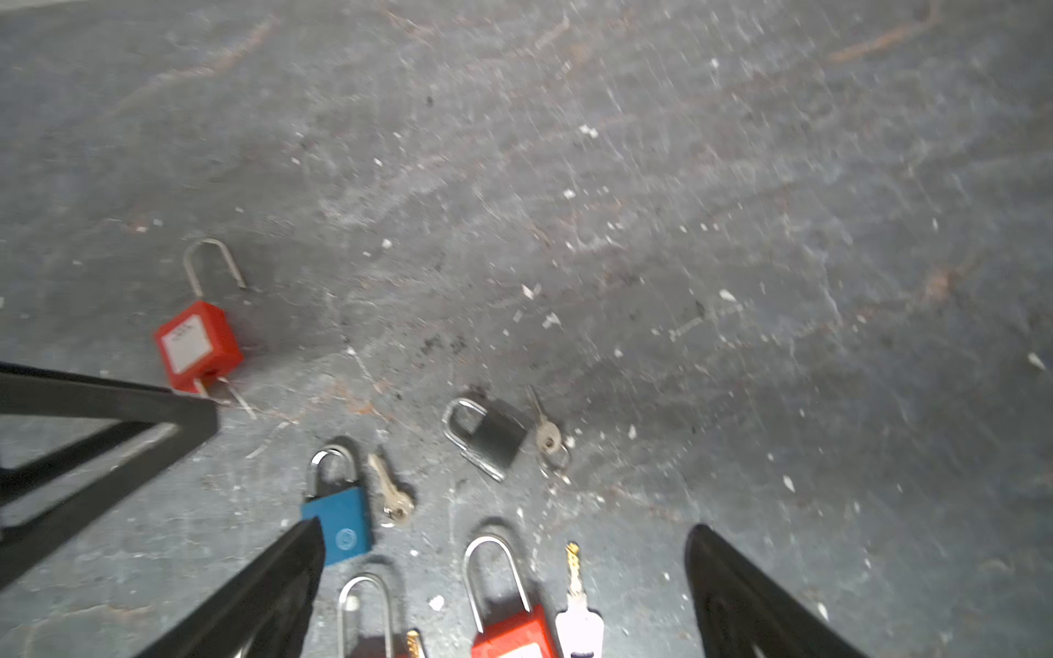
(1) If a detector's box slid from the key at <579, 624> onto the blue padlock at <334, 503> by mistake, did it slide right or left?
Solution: left
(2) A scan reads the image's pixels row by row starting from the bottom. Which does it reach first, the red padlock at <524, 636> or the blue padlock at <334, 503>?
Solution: the red padlock
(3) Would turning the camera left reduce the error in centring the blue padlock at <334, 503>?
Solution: yes
